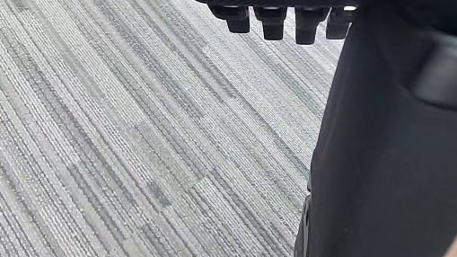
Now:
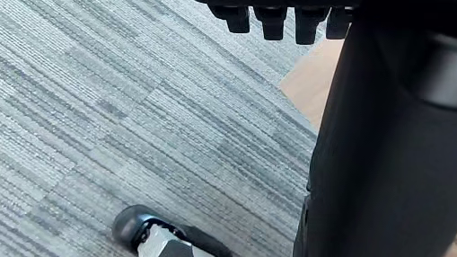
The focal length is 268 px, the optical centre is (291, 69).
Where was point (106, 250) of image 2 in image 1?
out of view
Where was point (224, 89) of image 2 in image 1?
[273, 190]
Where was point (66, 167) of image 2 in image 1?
[98, 254]
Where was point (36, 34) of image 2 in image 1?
[114, 103]
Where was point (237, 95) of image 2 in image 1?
[285, 200]
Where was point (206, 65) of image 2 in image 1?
[259, 157]
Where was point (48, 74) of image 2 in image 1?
[112, 145]
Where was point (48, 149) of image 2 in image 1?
[88, 229]
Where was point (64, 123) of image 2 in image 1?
[110, 202]
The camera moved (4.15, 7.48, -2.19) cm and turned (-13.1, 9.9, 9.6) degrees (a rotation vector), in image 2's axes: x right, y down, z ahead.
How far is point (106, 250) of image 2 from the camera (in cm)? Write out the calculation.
In image 1: out of view, so can't triangulate
Estimated depth ≈ 38.9 cm
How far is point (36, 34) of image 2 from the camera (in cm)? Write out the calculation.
In image 1: (114, 103)
Lens distortion: small
Without the rotation = (114, 103) rotated by (13.1, -9.9, -9.6) degrees = (47, 79)
Parallax in y = 79 - 34 = 45 px
Pixels from centre = 79 - 69 = 10 px
Depth = (focal length * move down - pixels from centre * move ahead) / parallax = (268 * 7.48 - 10 * (-2.19)) / 45 = (2004.64 - (-21.9)) / 45 = 2026.54 / 45 = 45.0 cm
